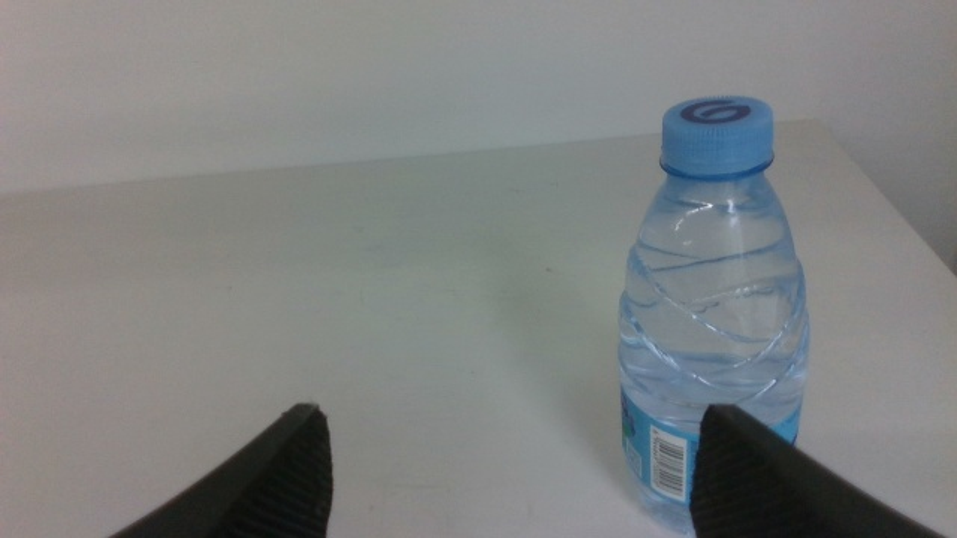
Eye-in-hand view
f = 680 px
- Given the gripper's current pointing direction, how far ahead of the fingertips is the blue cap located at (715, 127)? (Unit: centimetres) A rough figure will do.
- About 9 cm
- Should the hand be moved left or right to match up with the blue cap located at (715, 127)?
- Right
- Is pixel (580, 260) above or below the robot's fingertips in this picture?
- Above
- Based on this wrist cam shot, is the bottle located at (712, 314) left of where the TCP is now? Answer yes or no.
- No
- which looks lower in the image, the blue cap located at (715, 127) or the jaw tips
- The jaw tips
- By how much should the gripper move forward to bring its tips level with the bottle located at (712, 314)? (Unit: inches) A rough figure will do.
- About 3 in
